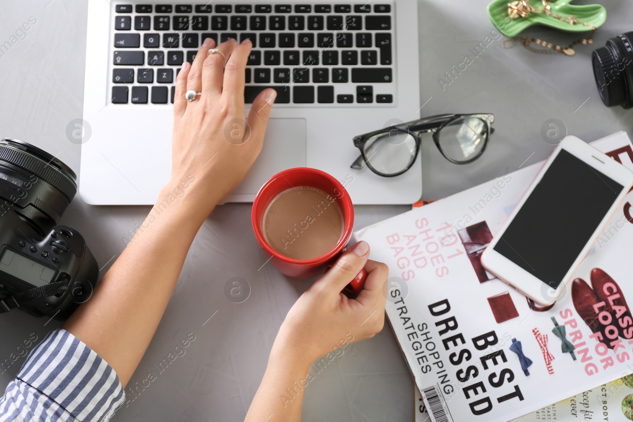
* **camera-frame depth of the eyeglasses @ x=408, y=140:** 47 centimeters
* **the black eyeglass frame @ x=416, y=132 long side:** 14 centimeters
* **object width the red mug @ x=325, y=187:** 8 centimeters
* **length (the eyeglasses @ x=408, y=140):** 14 centimeters
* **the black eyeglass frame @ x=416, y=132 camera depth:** 48 centimeters
